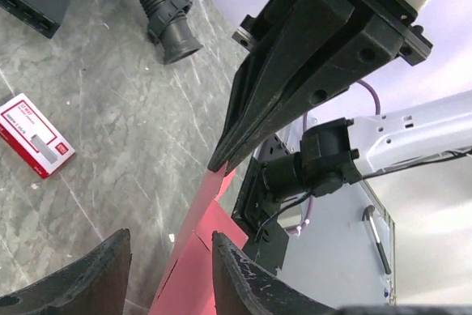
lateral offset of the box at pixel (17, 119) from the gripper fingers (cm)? left 13.8 cm
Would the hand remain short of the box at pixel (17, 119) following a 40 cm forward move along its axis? nope
